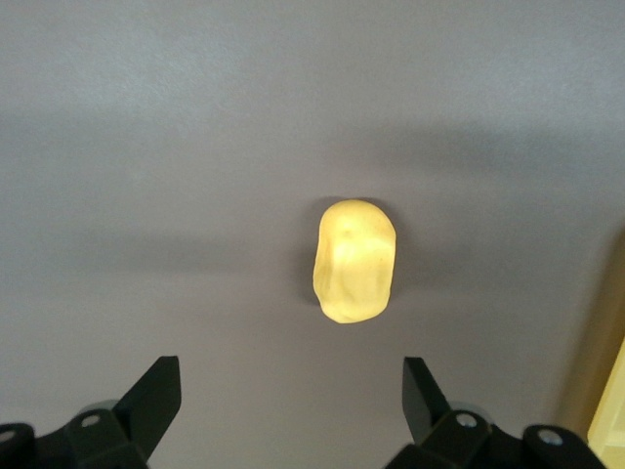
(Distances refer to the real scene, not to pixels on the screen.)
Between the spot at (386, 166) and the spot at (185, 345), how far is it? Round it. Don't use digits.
Twenty-two centimetres
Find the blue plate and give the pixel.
Blue plate not visible
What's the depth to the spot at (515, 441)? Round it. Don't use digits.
Ten centimetres
